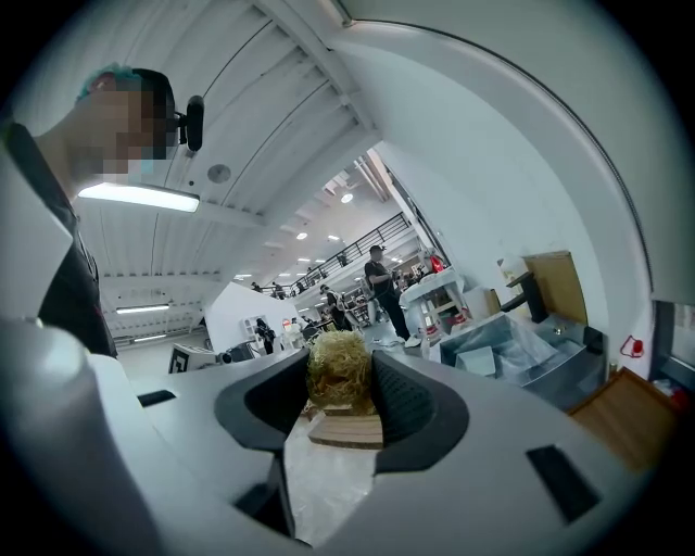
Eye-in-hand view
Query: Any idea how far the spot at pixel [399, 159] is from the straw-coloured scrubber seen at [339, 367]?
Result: 2.21 m.
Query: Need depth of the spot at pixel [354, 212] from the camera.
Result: 6.24 m.
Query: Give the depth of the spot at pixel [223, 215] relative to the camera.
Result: 1.72 m.
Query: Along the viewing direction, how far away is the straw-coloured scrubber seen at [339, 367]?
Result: 0.10 m.
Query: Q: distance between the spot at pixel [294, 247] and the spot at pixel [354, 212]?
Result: 2.72 m.
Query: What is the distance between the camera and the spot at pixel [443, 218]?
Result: 1.54 m.
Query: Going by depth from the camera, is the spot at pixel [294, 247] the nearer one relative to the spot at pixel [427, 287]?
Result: No.
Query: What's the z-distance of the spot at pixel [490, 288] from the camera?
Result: 1.10 m.
